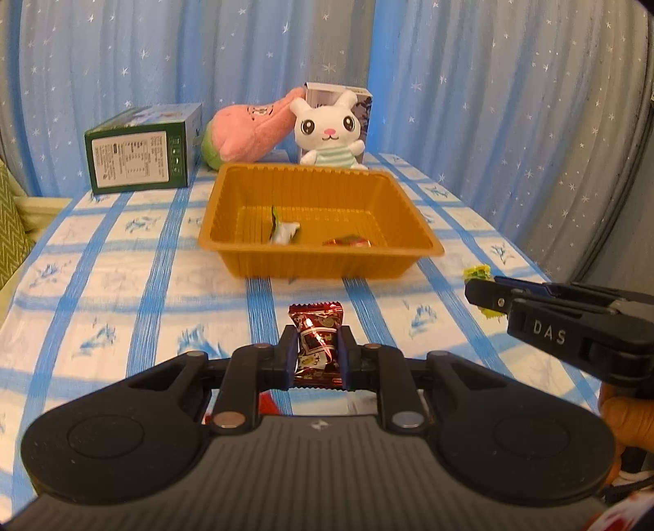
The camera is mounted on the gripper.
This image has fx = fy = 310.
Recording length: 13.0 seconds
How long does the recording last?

The recording lasts 13.0 seconds.

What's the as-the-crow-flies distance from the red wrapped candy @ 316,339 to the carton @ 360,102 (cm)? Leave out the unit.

55.9

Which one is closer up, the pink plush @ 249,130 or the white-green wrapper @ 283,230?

white-green wrapper

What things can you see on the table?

I can see an orange-yellow tray, a white bunny plush, a pink and green plush, a green box, another box behind the bunny, and some wrapped sweets on a checked cloth.

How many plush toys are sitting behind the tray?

There are two plush toys behind the tray.

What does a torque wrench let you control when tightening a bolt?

The tightening torque

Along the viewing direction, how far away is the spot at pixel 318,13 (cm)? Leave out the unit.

57.9

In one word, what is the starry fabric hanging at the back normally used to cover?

Window

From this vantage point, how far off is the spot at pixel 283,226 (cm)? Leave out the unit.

40.2

